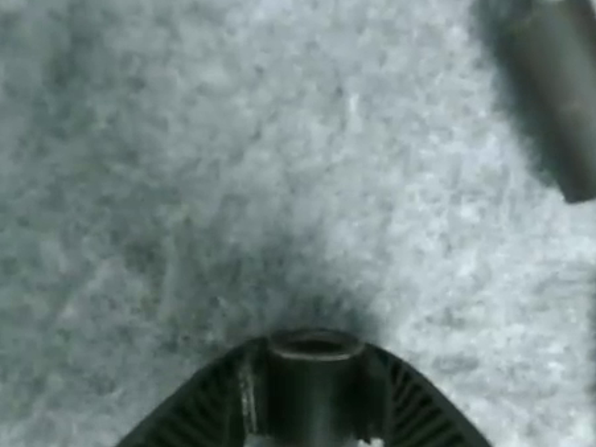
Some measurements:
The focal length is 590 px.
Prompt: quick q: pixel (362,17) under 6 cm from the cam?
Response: nope

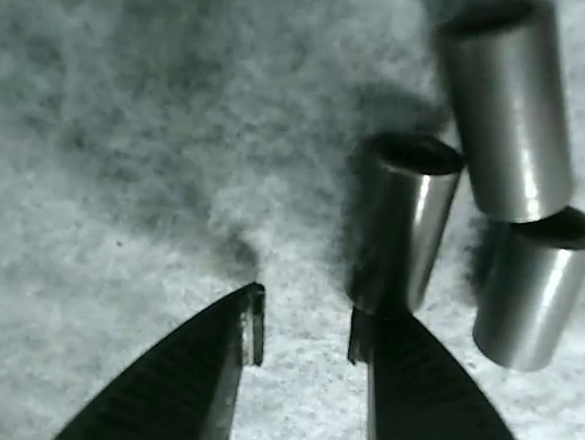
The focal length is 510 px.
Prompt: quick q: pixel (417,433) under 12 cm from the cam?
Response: yep

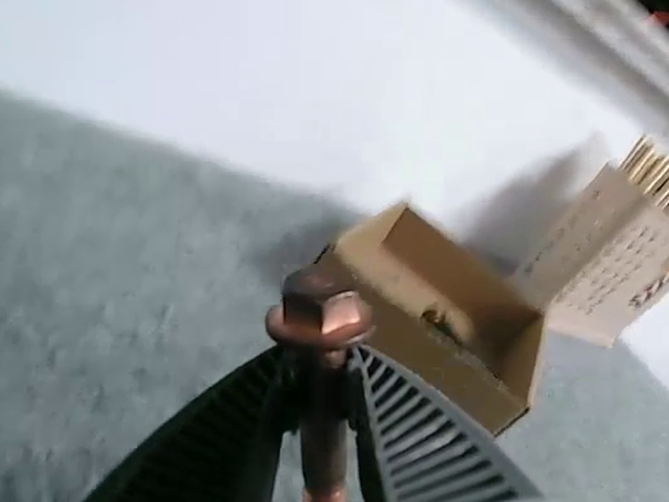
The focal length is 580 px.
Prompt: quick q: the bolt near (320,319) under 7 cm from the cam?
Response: nope

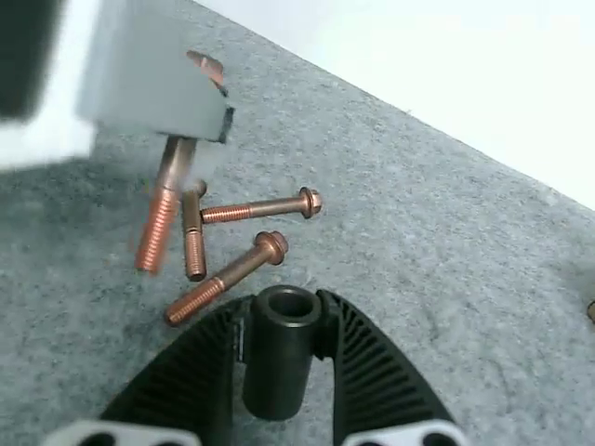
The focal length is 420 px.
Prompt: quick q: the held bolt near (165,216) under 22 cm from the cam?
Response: yep

